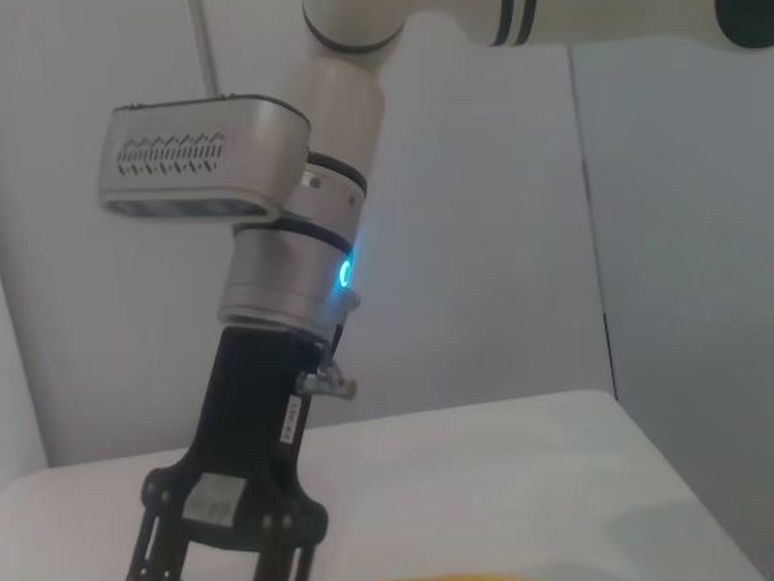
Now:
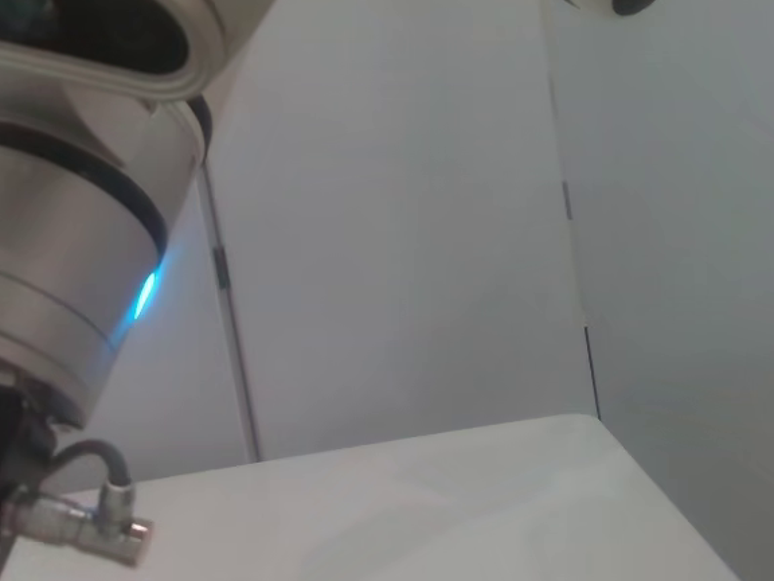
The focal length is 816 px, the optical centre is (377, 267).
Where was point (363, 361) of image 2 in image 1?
[381, 337]
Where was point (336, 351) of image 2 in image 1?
[355, 327]
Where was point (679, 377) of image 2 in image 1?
[693, 355]
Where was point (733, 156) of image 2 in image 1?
[747, 134]
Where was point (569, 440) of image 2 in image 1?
[581, 416]
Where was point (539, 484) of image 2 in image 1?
[550, 457]
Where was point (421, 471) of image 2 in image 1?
[435, 444]
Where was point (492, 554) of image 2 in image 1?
[500, 522]
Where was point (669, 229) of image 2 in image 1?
[685, 207]
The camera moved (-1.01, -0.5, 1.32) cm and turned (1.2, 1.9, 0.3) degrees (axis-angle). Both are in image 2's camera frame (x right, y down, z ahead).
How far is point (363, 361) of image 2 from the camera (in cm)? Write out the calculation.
In image 1: (381, 337)
Lens distortion: small
Corrected for the turn = (381, 337) rotated by (-1.2, -1.9, -0.3) degrees = (354, 354)
Parallax in x = 354 - 363 = -9 px, too small to triangulate
Depth ≈ 86.2 cm
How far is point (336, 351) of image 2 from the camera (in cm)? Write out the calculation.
In image 1: (355, 327)
Lens distortion: small
Corrected for the turn = (355, 327) rotated by (-1.2, -1.9, -0.3) degrees = (328, 344)
Parallax in x = 328 - 336 = -8 px, too small to triangulate
Depth ≈ 85.7 cm
